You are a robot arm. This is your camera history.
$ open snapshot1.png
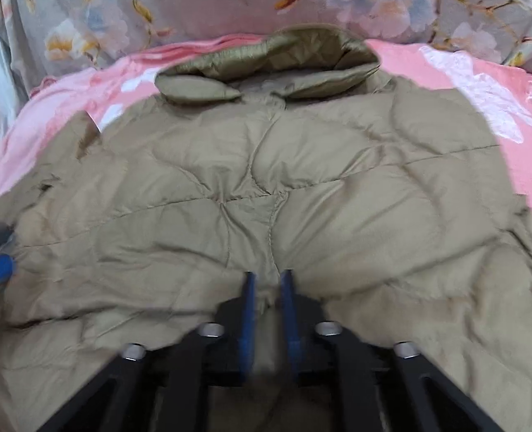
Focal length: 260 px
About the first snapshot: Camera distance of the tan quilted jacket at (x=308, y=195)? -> 5.7 inches
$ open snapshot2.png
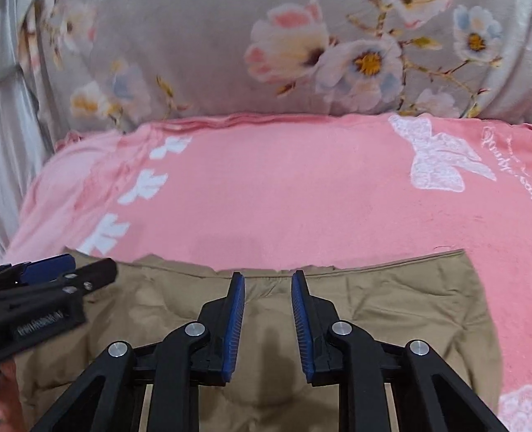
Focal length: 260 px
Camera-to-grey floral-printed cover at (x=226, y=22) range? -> 15.6 inches
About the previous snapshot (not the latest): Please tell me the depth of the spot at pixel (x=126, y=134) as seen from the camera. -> 9.8 inches
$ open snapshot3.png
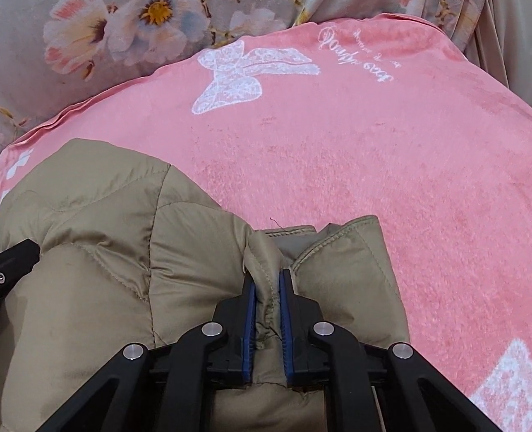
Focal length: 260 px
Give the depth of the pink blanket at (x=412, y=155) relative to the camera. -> 8.2 inches
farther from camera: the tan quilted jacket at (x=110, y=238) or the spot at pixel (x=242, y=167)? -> the spot at pixel (x=242, y=167)
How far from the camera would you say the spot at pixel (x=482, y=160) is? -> 7.4 inches
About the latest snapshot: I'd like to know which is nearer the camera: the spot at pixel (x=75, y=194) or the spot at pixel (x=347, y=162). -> the spot at pixel (x=75, y=194)
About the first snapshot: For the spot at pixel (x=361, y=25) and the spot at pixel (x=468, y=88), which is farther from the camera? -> the spot at pixel (x=361, y=25)
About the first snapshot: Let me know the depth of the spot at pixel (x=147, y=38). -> 16.6 inches
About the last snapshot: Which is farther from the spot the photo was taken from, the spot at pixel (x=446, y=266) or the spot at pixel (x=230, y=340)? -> the spot at pixel (x=446, y=266)
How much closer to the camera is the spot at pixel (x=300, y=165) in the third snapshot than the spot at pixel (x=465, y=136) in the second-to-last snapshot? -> 9.7 inches
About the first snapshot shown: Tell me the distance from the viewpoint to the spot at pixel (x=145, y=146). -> 8.6 inches
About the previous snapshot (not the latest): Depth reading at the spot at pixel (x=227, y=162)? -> 19.8 inches
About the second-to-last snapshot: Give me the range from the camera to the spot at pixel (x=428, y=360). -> 2.1 inches
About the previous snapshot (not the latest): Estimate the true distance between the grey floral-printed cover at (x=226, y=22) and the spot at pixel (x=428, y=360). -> 22.0 inches
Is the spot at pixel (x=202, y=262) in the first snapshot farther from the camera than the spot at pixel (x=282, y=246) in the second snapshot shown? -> no
